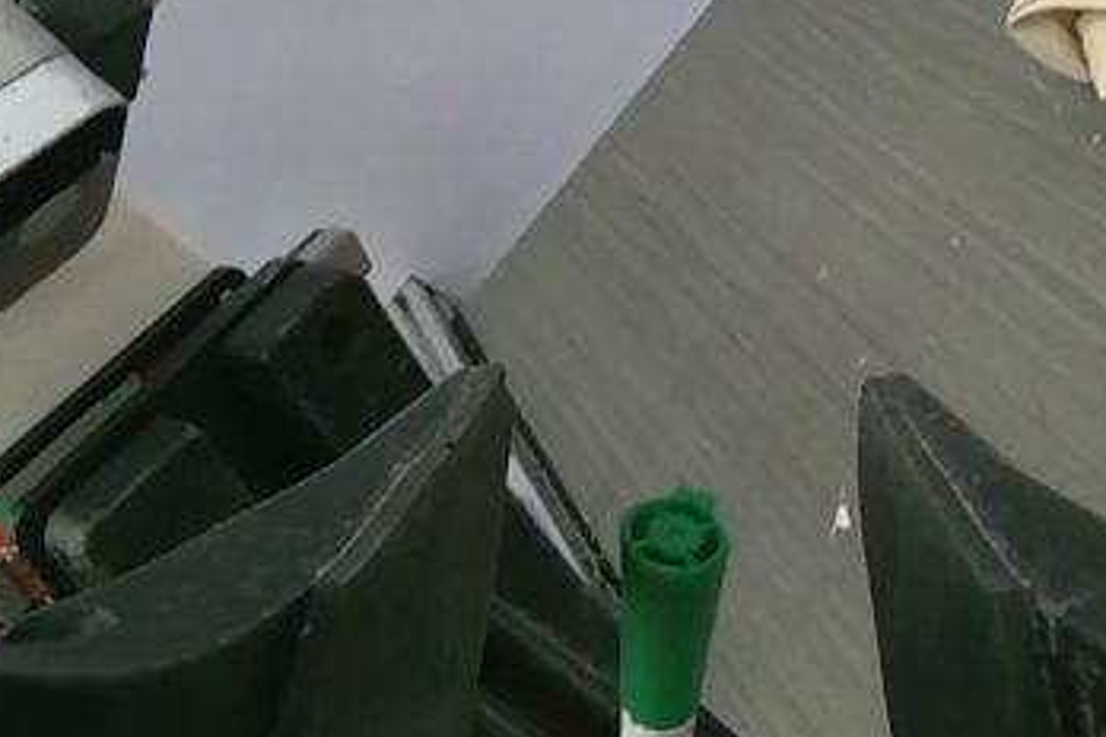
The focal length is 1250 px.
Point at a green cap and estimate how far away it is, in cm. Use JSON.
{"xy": [675, 541], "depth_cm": 14.1}
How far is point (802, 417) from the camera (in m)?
0.552
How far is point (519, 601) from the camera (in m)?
0.195
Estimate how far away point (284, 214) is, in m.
0.762
